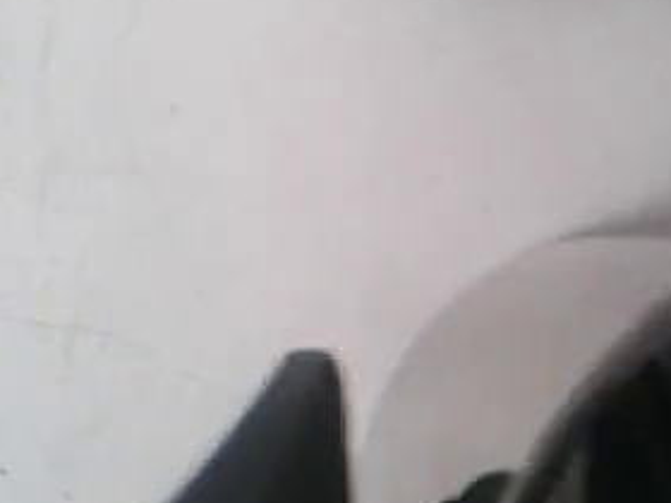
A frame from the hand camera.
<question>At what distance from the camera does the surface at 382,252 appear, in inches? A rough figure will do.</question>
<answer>6 inches</answer>
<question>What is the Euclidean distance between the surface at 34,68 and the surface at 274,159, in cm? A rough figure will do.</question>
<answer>3 centimetres</answer>
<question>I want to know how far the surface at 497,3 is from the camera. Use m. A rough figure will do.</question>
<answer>0.16 metres</answer>
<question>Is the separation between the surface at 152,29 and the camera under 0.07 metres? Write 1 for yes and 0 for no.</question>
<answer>0</answer>
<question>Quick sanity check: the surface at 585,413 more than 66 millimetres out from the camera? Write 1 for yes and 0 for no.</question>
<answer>1</answer>
